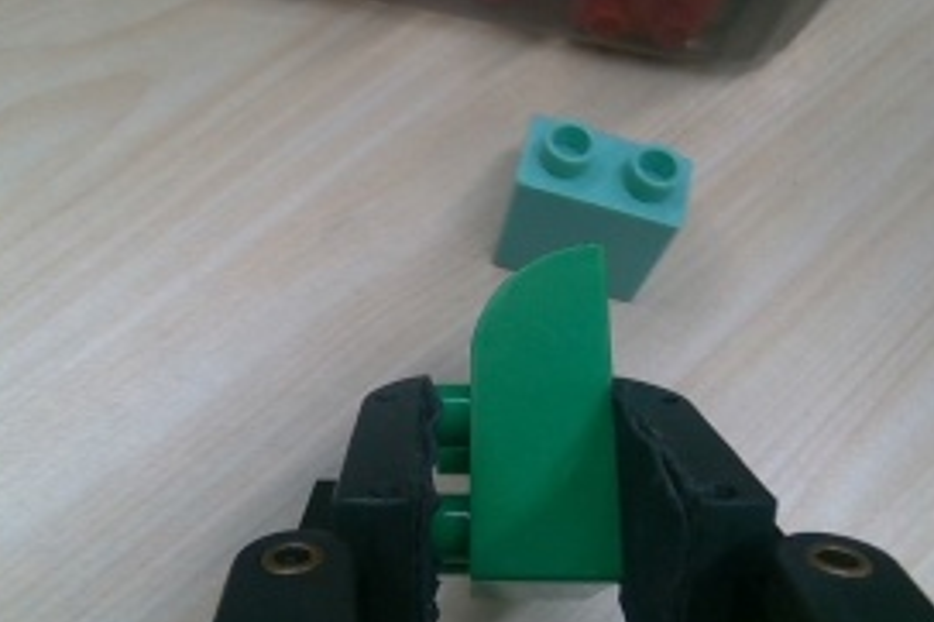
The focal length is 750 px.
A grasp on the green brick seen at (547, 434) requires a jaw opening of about 1.9 centimetres.
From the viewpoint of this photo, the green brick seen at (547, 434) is 9.7 centimetres away.
